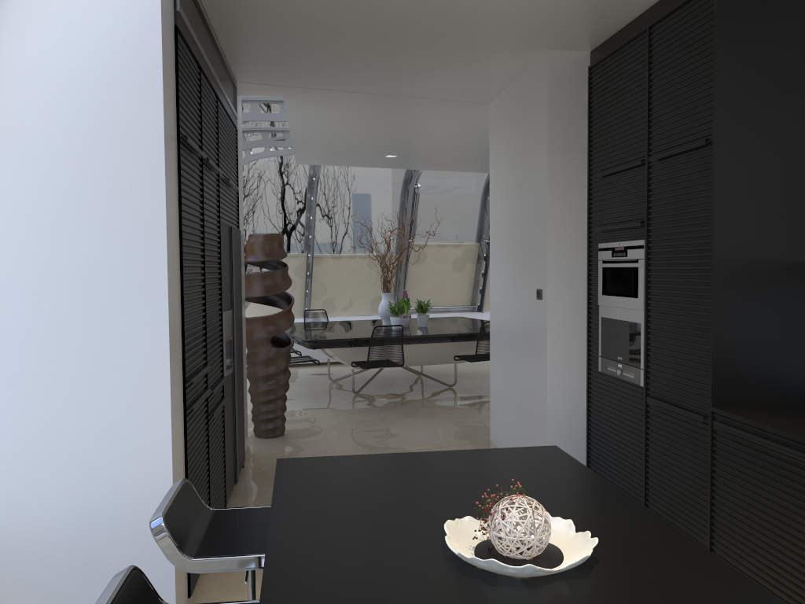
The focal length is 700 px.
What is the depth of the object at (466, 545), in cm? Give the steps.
Edge pixels: (445, 543), (597, 544)
Actual span: about 34.5 cm
Span in the image = sqrt((597 - 445)^2 + (544 - 543)^2) = 152 px
Distance from the camera = focal length * actual span / span in the image = 700 * 34.5 / 152 = 158.9 cm
